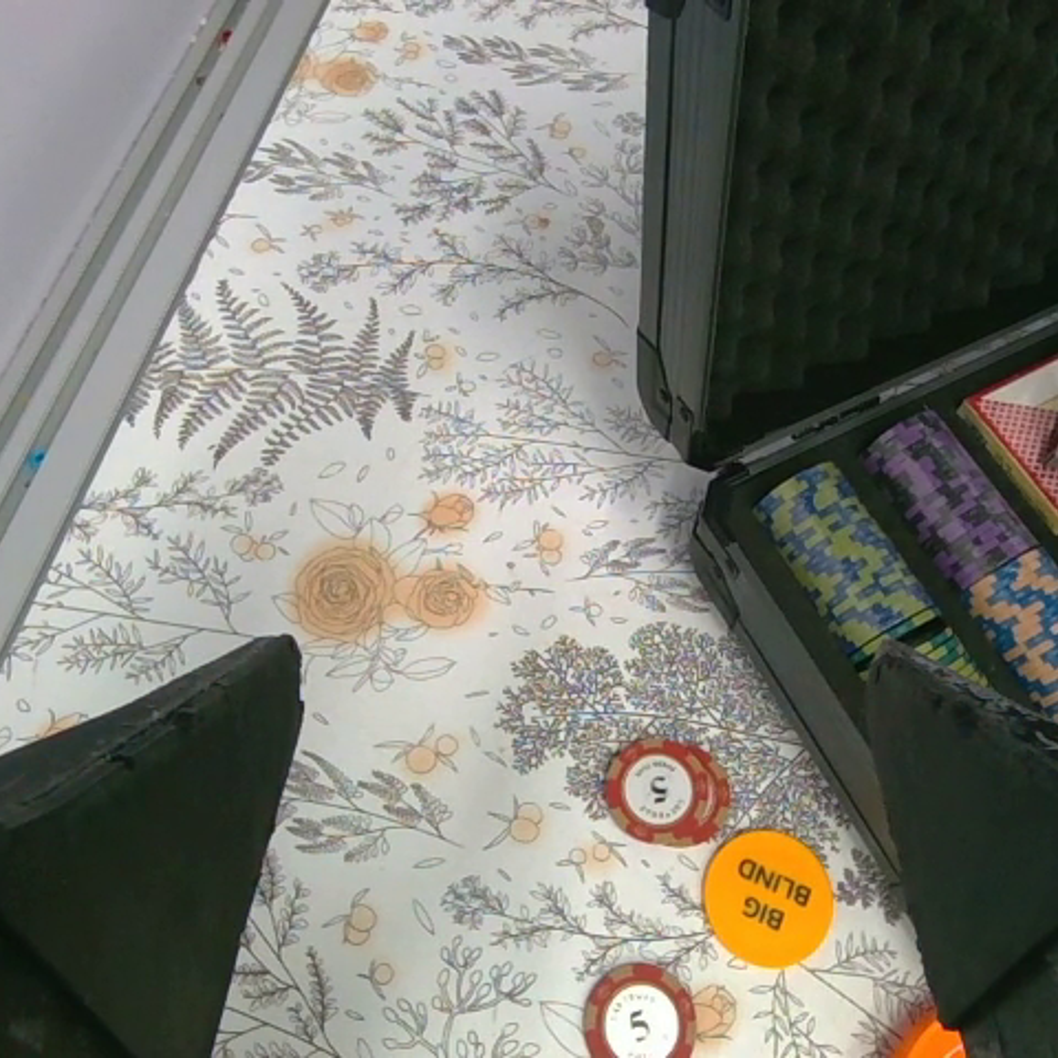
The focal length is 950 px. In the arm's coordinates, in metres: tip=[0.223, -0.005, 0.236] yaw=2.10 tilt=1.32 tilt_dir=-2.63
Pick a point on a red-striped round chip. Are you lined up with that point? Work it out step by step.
Red-striped round chip: at (642, 1012)
Spot straight below the gripper: (531, 852)
Error right in the picture ≈ 0.040 m
Error up in the picture ≈ -0.054 m
Picture right, in the arm's axes = (cos(yaw), sin(yaw)) = (cos(2.10), sin(2.10)) = (-0.505, 0.863)
Picture up, in the arm's axes = (-sin(yaw), cos(yaw)) = (-0.863, -0.505)
Move = error right × picture right + error up × picture up = 0.040 × (-0.505, 0.863) + (-0.054) × (-0.863, -0.505) = (0.026, 0.062) m
Target = tip + move = (0.223, -0.005) + (0.026, 0.062) = (0.249, 0.057) m
Length of the move = √(0.026² + 0.062²) = 0.067 m
Lined up (within 0.02 m)? 0.067 ≥ 0.02, so no
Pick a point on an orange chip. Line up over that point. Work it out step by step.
Orange chip: at (763, 880)
Spot straight below the gripper: (531, 852)
Error right in the picture ≈ 0.087 m
Error up in the picture ≈ -0.009 m
Picture right, in the arm's axes = (cos(yaw), sin(yaw)) = (cos(2.10), sin(2.10)) = (-0.505, 0.863)
Picture up, in the arm's axes = (-sin(yaw), cos(yaw)) = (-0.863, -0.505)
Move = error right × picture right + error up × picture up = 0.087 × (-0.505, 0.863) + (-0.009) × (-0.863, -0.505) = (-0.036, 0.080) m
Target = tip + move = (0.223, -0.005) + (-0.036, 0.080) = (0.187, 0.075) m
Length of the move = √((-0.036)² + 0.080²) = 0.088 m
Lined up before moving (within 0.02 m)? 0.088 ≥ 0.02, so no
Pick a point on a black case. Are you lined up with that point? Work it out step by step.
Black case: at (953, 175)
Spot straight below the gripper: (531, 852)
Error right in the picture ≈ 0.144 m
Error up in the picture ≈ 0.223 m
Picture right, in the arm's axes = (cos(yaw), sin(yaw)) = (cos(2.10), sin(2.10)) = (-0.505, 0.863)
Picture up, in the arm's axes = (-sin(yaw), cos(yaw)) = (-0.863, -0.505)
Move = error right × picture right + error up × picture up = 0.144 × (-0.505, 0.863) + 0.223 × (-0.863, -0.505) = (-0.265, 0.012) m
Target = tip + move = (0.223, -0.005) + (-0.265, 0.012) = (-0.042, 0.007) m
Length of the move = √((-0.265)² + 0.012²) = 0.265 m
Lined up (within 0.02 m)? 0.265 ≥ 0.02, so no
